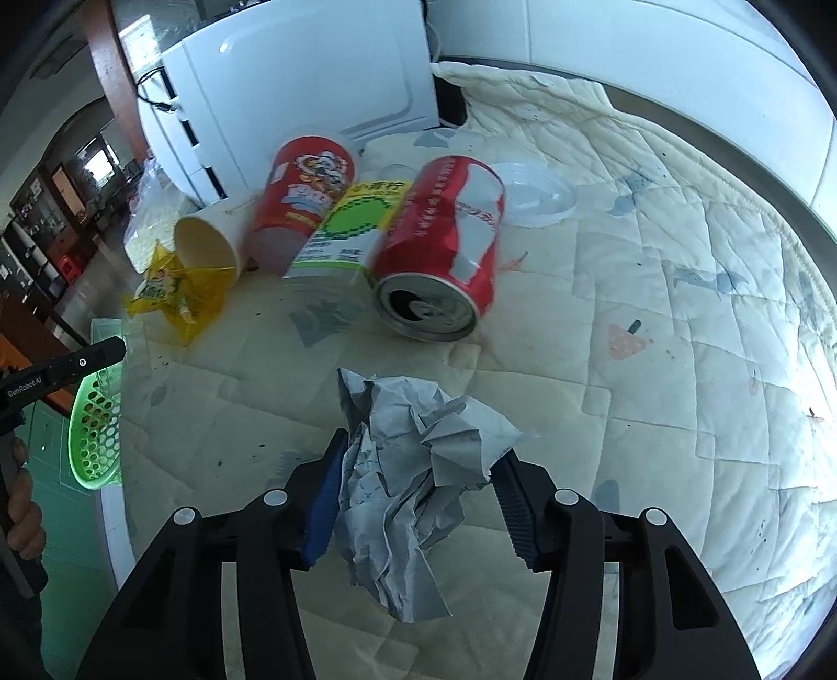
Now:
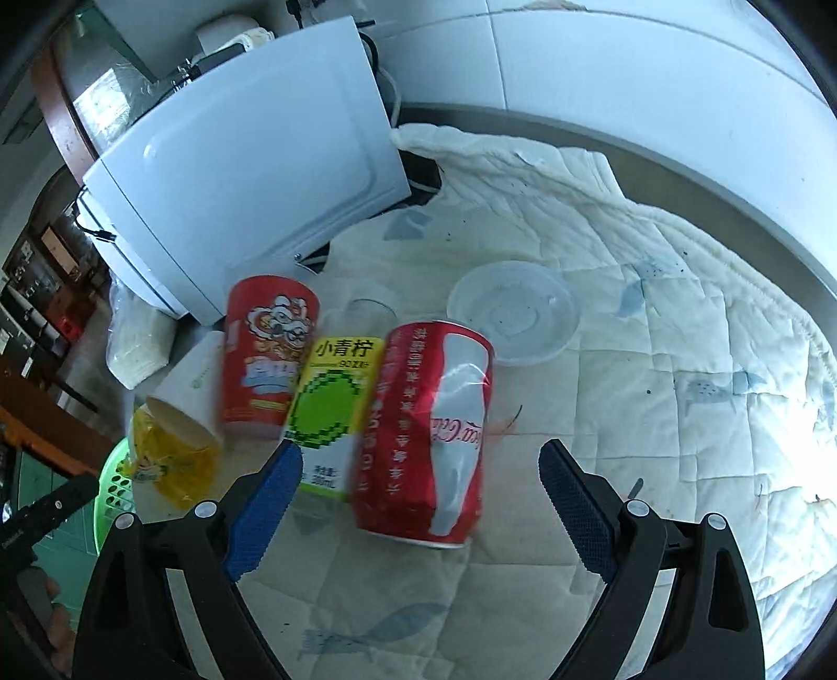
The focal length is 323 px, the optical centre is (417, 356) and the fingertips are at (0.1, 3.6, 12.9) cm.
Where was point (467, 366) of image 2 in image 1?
[486, 183]
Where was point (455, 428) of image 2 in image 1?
[475, 211]
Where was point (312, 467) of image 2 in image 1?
[338, 250]
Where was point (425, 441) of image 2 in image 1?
[450, 211]
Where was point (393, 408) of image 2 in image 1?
[424, 193]
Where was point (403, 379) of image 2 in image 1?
[434, 180]
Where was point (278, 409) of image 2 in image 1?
[310, 225]
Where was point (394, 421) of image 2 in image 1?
[425, 200]
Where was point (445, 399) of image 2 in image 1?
[468, 195]
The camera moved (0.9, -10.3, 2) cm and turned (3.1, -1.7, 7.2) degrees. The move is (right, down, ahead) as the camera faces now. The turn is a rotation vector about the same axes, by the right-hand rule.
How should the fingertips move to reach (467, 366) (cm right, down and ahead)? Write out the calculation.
Match in image 1: (486, 183)
Lens distortion: too large to triangulate
Estimated depth ≈ 15.5 cm
Right of the camera = (x − centre x) × depth / focal length = (467 − 417) × 15.5 / 323 = 2.4 cm
Down from the camera = (y − centre y) × depth / focal length = (366 − 356) × 15.5 / 323 = 0.5 cm
From the fingertips = (right, down, depth) − fingertips = (2.4, 0.5, 15.5) − (0.1, 3.6, 12.9) = (2.3, -3.1, 2.6) cm
Between the fingers? no
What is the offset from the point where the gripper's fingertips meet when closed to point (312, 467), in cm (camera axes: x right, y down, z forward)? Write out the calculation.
Match in image 1: (338, 250)
Lens distortion: too large to triangulate
Estimated depth ≈ 15.7 cm
Right of the camera ≈ -5.6 cm
Down from the camera ≈ 5.9 cm
From the fingertips = (right, down, depth) − fingertips = (-5.6, 5.9, 15.7) − (0.1, 3.6, 12.9) = (-5.7, 2.3, 2.8) cm
Between the fingers? no
